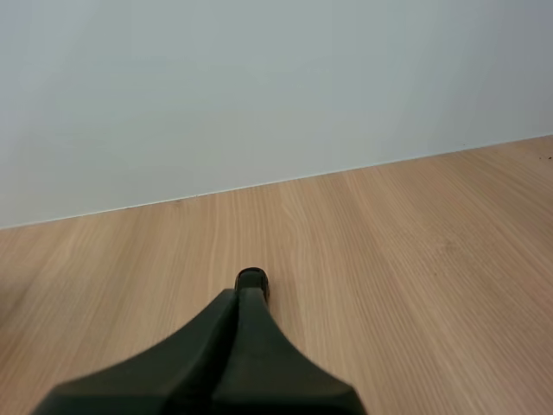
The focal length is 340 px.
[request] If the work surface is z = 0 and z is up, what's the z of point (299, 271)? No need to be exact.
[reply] roughly 0 cm
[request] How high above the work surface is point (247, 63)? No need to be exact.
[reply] roughly 15 cm
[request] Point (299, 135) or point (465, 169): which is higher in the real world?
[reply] point (299, 135)
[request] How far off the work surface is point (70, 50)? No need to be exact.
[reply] roughly 19 cm
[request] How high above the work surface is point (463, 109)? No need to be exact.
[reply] roughly 6 cm
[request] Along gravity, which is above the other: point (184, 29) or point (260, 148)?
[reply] point (184, 29)
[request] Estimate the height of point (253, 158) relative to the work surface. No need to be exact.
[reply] roughly 4 cm
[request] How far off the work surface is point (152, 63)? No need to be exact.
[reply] roughly 16 cm
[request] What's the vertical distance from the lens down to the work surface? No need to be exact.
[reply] roughly 22 cm
